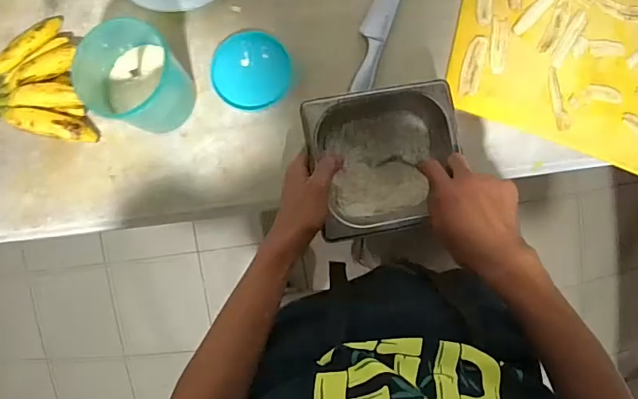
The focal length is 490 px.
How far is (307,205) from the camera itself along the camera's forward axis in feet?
1.688

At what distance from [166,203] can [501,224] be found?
1.434 ft

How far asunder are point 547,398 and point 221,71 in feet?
1.842

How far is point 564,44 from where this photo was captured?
2.116 feet

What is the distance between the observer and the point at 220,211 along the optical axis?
672 mm

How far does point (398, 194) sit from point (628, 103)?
1.358 feet

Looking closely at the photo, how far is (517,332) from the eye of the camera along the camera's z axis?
17.35 inches

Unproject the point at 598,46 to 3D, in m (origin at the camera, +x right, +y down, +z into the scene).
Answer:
(0.437, -0.236, 0.643)

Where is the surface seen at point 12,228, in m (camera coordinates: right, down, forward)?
(-0.464, 0.045, 0.634)

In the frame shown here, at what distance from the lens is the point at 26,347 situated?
1.289 m

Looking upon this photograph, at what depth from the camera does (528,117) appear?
65.3 centimetres

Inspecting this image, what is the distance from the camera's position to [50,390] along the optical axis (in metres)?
1.309

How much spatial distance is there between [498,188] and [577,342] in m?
0.174

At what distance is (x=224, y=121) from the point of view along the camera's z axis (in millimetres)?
657

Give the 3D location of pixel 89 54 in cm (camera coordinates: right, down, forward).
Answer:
(-25.9, -16.4, 49.1)

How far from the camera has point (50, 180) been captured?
653 millimetres
